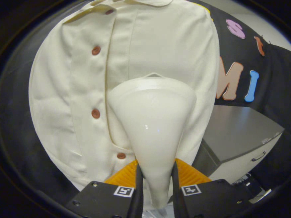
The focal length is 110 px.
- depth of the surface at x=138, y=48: 0.14 m
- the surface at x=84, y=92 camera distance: 0.16 m
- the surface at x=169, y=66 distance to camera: 0.15 m
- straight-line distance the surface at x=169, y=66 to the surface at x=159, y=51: 0.03 m
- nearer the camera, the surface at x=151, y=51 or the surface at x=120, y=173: the surface at x=120, y=173
